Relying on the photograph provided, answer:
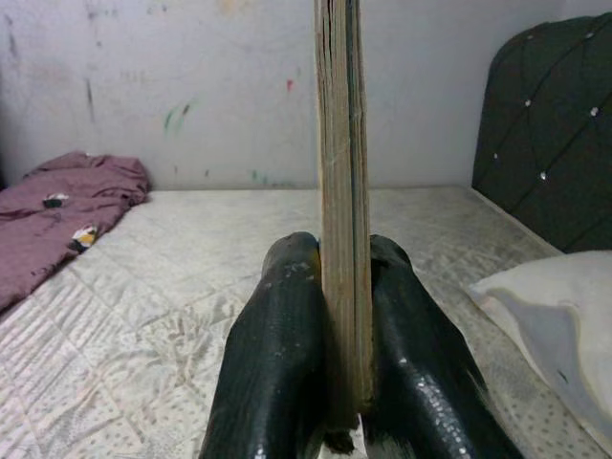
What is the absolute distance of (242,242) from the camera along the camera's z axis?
40.90 inches

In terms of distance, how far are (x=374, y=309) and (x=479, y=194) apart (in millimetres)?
1423

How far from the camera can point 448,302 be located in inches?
30.72

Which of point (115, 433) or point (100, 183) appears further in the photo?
point (100, 183)

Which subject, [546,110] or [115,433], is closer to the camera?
[115,433]

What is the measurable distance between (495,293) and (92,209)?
3.694 feet

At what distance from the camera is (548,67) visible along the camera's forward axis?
1009 mm

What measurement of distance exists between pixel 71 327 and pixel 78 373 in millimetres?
137

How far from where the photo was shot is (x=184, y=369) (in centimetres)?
61.8

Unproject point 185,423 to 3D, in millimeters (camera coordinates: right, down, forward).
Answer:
(-167, 266, 528)

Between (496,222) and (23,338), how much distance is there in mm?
1174

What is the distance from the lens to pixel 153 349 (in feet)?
2.18

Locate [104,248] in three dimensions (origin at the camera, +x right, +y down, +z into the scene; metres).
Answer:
(-0.539, 0.052, 1.024)

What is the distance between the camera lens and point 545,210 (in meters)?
1.02

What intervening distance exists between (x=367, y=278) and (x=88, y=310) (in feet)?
2.78

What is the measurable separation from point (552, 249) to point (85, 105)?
5.046ft

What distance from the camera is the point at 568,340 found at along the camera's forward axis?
538 mm

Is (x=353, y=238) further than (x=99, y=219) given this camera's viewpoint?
No

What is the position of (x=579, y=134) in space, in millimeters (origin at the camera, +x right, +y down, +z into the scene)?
(634, -220, 900)

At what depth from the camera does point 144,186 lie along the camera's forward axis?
137.9 centimetres

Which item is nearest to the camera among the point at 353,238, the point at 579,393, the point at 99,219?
the point at 353,238

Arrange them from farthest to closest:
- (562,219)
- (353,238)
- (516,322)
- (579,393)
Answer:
(562,219)
(516,322)
(579,393)
(353,238)

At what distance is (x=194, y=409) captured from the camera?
0.55 metres
